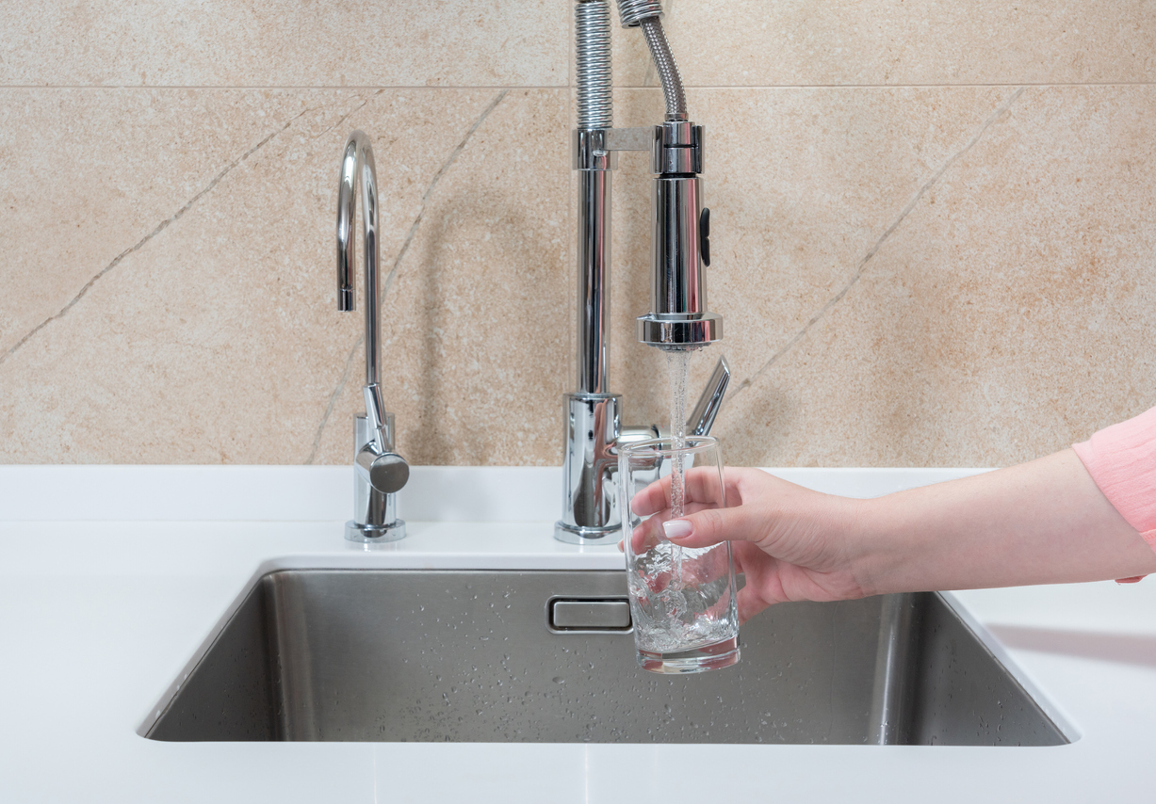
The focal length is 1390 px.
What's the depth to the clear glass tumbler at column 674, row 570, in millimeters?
766 mm

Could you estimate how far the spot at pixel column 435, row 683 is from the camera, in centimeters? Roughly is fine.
93 cm

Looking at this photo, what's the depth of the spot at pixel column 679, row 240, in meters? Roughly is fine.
0.85 m

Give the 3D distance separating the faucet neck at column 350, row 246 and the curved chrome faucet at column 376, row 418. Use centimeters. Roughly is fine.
13 cm

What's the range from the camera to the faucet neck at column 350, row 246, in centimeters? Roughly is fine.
87 cm

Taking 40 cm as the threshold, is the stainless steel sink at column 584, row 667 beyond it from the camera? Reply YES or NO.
YES

